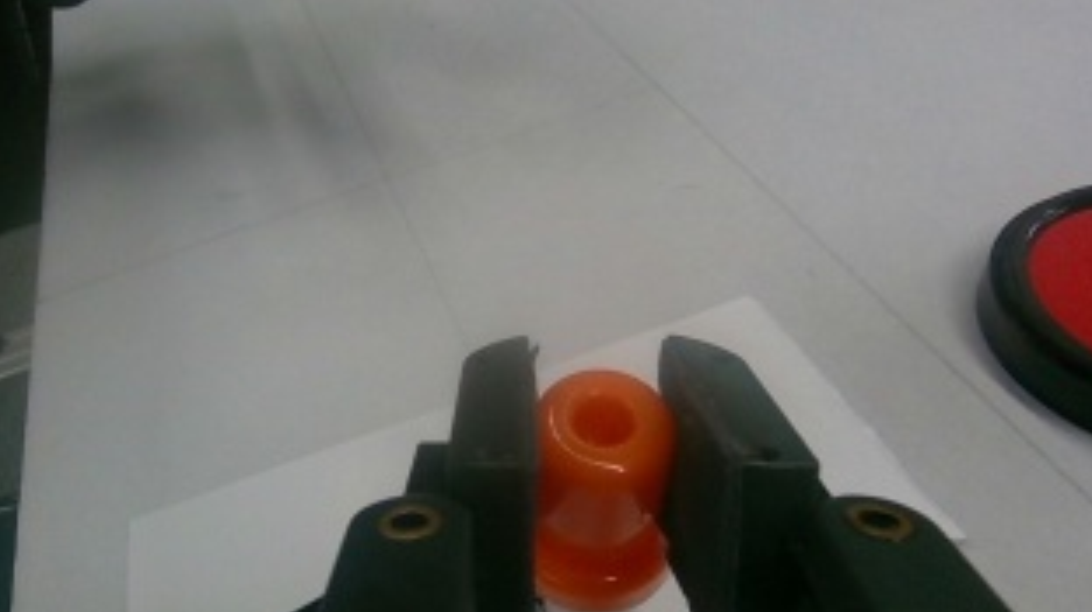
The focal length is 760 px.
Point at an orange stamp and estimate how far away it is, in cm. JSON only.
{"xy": [600, 484], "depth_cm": 8.0}
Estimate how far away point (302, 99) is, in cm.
27.0
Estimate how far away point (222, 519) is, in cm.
16.1
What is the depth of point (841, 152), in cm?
21.3
